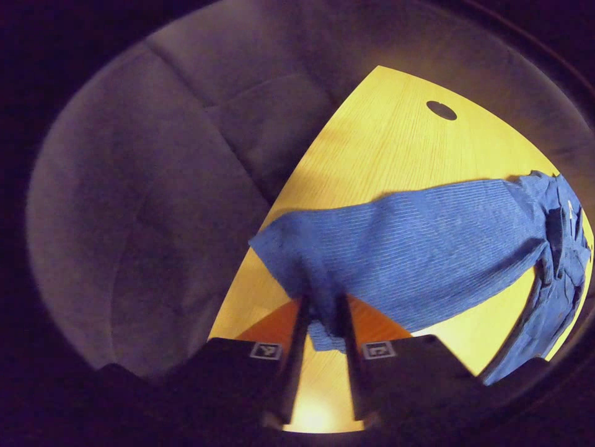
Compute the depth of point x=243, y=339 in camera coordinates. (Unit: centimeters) 8.6 cm.
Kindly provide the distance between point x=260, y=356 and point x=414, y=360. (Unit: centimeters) 6.5 cm.
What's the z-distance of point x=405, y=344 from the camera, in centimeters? 6.4 cm.
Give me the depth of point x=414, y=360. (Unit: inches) 2.0 in.
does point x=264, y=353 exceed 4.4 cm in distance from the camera Yep.
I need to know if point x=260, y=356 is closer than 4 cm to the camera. Nope.
